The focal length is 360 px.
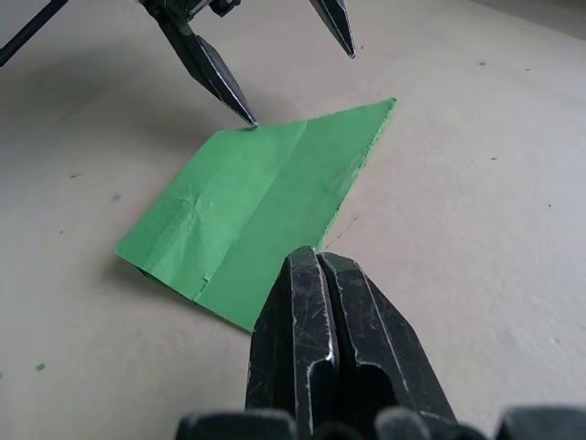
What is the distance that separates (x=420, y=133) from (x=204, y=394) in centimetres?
15.4

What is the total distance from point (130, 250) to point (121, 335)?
35mm

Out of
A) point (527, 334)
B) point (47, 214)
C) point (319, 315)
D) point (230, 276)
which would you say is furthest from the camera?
point (47, 214)

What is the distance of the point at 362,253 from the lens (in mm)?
146

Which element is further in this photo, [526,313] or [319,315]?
[526,313]

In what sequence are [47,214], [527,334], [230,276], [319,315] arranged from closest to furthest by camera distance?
[319,315], [527,334], [230,276], [47,214]

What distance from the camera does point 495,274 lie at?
0.440 feet

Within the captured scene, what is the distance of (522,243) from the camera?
0.141 meters

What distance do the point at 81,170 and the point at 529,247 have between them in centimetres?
22.2

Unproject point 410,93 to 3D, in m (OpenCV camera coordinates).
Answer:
(0.067, -0.071, 0.204)

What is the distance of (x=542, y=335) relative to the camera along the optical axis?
0.119 metres

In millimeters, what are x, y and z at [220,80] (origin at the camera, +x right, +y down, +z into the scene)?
(-38, -70, 182)

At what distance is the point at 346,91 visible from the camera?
0.685ft

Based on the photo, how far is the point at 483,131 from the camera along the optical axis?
18.1cm

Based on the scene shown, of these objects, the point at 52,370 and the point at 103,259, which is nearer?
the point at 52,370

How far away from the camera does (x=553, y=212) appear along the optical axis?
0.149 metres

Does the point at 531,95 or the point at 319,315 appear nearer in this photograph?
the point at 319,315

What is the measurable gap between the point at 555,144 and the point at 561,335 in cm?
9.9

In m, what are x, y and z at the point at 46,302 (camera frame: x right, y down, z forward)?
(-0.104, 0.036, 0.149)

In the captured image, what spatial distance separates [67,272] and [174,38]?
0.124 metres

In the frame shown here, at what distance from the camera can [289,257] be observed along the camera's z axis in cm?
8.5

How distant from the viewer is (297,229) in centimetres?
15.6

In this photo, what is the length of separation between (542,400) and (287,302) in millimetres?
94
